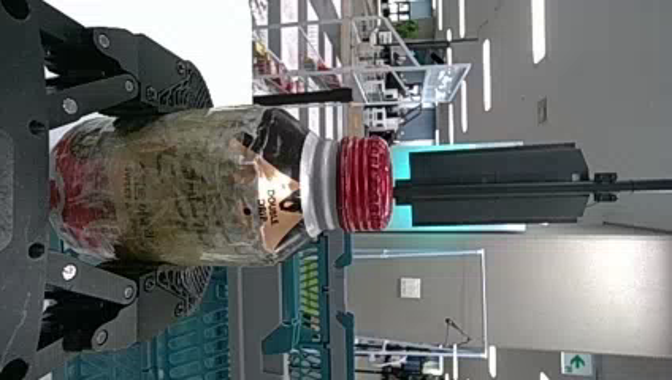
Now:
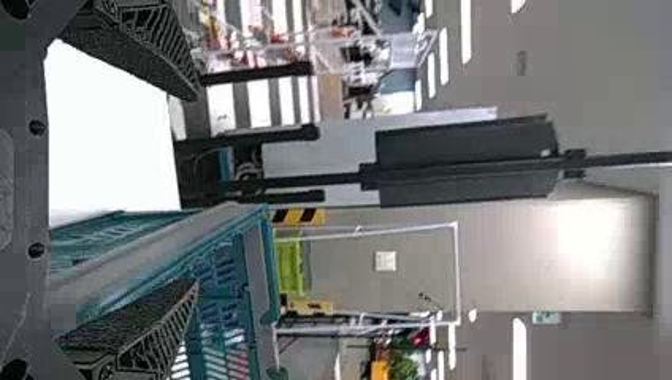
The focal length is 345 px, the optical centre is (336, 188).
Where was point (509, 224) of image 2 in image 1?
[534, 255]
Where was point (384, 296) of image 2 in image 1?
[407, 324]
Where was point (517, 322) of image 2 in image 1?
[543, 376]
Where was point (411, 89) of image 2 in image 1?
[430, 137]
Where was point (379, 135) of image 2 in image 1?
[414, 155]
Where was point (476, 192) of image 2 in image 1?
[507, 213]
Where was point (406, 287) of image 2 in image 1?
[430, 316]
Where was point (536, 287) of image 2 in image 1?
[565, 324]
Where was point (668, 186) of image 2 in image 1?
out of view
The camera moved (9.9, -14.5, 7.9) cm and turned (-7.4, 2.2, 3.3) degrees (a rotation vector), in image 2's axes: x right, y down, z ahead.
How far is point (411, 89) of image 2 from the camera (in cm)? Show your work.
In image 1: (430, 137)
Lens distortion: small
With the camera's turn undone = (430, 137) rotated by (7.4, -2.2, -3.3) degrees = (414, 86)
Shift in x = 414 − 411 = 3 px, too small to triangulate
Depth by eye ≈ 921.1 cm
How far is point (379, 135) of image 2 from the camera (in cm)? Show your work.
In image 1: (414, 155)
Lens distortion: small
With the camera's turn undone = (414, 155) rotated by (7.4, -2.2, -3.3) degrees = (398, 106)
Shift in y = 106 − 135 = -29 px
Pixels from centre = 106 − 188 = -82 px
Depth = (focal length × move down − pixels from centre × move ahead) ÷ shift = (345 × (-14.5) − (-82) × 7.9) ÷ (-29) = (-5002.5 − (-647.8)) ÷ (-29) = -4354.7 ÷ (-29) = 150.2 cm
